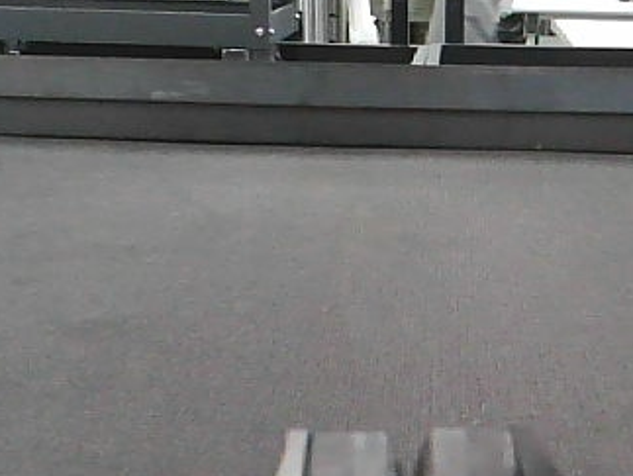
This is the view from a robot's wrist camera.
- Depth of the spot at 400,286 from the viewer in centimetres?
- It's about 61.5 centimetres away.
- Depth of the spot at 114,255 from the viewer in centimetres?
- Close to 67.9 centimetres.
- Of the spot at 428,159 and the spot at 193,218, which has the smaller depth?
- That's the spot at 193,218.
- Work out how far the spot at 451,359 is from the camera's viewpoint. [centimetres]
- The camera is 51.3 centimetres from the spot at 451,359.
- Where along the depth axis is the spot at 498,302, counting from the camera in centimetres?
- About 58.6 centimetres.
